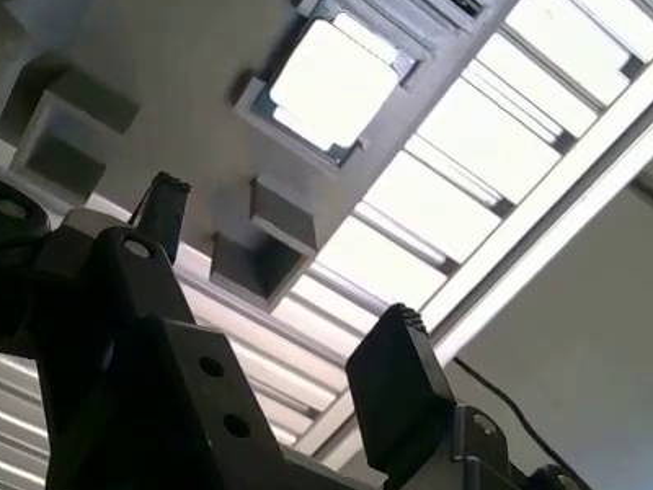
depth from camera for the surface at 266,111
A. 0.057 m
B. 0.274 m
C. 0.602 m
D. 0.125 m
B
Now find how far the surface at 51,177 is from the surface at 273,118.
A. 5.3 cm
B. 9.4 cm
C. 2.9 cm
B
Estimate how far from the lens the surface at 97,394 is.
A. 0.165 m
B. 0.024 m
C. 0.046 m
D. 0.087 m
D
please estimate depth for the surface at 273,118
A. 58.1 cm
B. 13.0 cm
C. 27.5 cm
C
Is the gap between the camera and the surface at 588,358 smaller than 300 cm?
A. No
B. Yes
B
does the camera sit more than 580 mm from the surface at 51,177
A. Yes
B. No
B
